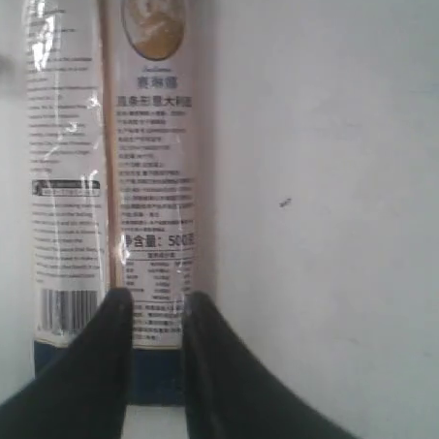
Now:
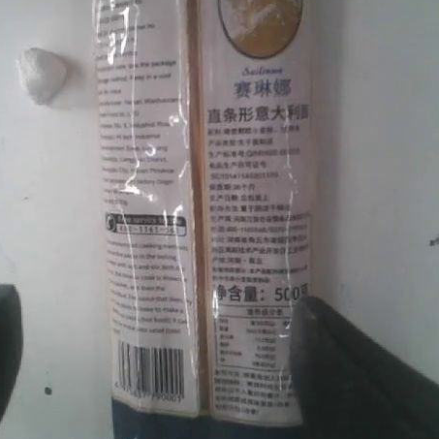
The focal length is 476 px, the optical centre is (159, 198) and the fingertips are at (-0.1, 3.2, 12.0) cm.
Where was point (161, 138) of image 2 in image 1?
[80, 117]
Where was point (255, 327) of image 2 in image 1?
[154, 267]
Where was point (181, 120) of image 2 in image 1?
[96, 103]
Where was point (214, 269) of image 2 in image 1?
[122, 222]
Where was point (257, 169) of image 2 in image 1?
[154, 142]
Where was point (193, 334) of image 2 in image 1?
[104, 277]
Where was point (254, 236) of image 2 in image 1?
[153, 195]
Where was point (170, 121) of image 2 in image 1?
[87, 104]
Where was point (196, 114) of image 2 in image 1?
[107, 100]
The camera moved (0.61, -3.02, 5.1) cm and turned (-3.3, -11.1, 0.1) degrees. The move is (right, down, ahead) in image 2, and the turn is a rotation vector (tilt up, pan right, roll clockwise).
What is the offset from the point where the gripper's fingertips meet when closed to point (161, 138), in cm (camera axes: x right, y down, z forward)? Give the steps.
Match in image 1: (80, 117)
Lens distortion: small
Without the rotation = (80, 117) rotated by (3.3, 11.1, -0.1) degrees = (172, 90)
Parallax in y = 90 - 138 = -48 px
Pixels from centre = 90 - 198 = -108 px
Depth = (focal length × move down - pixels from centre × move ahead) / parallax = (476 × (-3.02) - (-108) × 5.1) / (-48) = (-1437.52 - (-550.8)) / (-48) = -886.72 / (-48) = 18.5 cm
Right of the camera = (x - centre x) × depth / focal length = (161 - 159) × 18.5 / 476 = 0.1 cm
Down from the camera = (y - centre y) × depth / focal length = (138 - 198) × 18.5 / 476 = -2.3 cm
From the fingertips = (right, down, depth) - fingertips = (0.1, -2.3, 18.5) - (-0.1, 3.2, 12.0) = (0.2, -5.5, 6.5) cm
Between the fingers? no
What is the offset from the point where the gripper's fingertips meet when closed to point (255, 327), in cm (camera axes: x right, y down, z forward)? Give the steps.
Match in image 1: (154, 267)
Lens distortion: small
Without the rotation = (154, 267) rotated by (3.3, 11.1, -0.1) degrees = (247, 240)
Parallax in y = 240 - 327 = -87 px
Pixels from centre = 240 - 198 = 42 px
Depth = (focal length × move down - pixels from centre × move ahead) / parallax = (476 × (-3.02) - 42 × 5.1) / (-87) = (-1437.52 - 214.2) / (-87) = -1651.72 / (-87) = 19.0 cm
Right of the camera = (x - centre x) × depth / focal length = (255 - 159) × 19.0 / 476 = 3.8 cm
Down from the camera = (y - centre y) × depth / focal length = (327 - 198) × 19.0 / 476 = 5.1 cm
From the fingertips = (right, down, depth) - fingertips = (3.8, 5.1, 19.0) - (-0.1, 3.2, 12.0) = (3.9, 1.9, 7.0) cm
Between the fingers? no
